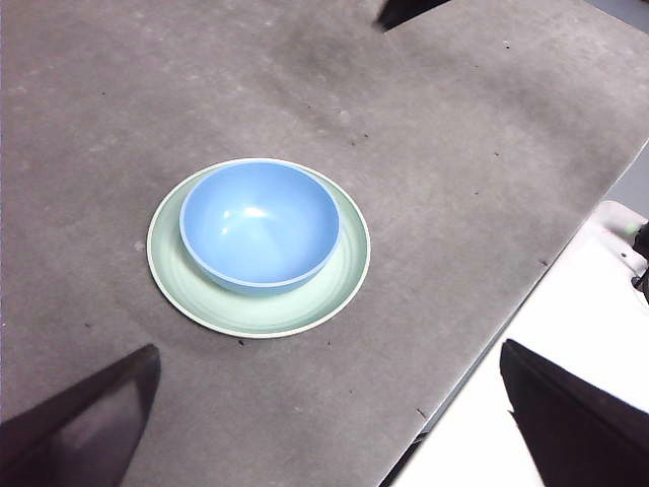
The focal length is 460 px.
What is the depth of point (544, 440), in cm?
10.0
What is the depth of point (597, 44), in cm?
78.4
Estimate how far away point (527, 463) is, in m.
0.364
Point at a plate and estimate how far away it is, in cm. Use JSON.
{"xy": [289, 314], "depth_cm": 40.5}
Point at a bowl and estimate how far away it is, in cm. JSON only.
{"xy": [260, 222], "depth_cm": 45.5}
